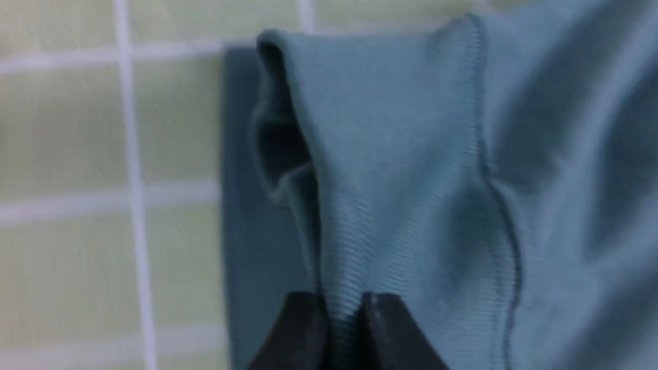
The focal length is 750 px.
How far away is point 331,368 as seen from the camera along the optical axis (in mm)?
105

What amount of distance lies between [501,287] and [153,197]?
93 millimetres

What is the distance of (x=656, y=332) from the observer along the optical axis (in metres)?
0.182

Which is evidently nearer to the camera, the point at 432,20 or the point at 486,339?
the point at 486,339

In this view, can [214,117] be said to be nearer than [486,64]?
No

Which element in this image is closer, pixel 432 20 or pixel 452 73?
pixel 452 73

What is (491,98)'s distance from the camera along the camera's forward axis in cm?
18.1

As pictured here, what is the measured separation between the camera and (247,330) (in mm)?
198

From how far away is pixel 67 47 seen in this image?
203 mm

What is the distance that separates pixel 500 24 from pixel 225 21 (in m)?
0.075

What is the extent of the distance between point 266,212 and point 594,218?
0.267ft

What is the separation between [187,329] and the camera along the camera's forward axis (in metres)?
0.197

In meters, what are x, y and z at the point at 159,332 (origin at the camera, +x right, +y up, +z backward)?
(-0.044, -0.038, -0.197)

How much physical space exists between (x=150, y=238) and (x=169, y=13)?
0.062 metres

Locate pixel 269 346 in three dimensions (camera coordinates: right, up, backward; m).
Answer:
(-0.008, -0.021, -0.097)

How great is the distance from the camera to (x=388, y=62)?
17.6 cm

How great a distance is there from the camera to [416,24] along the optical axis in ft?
0.692

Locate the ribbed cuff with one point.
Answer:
[373,186]
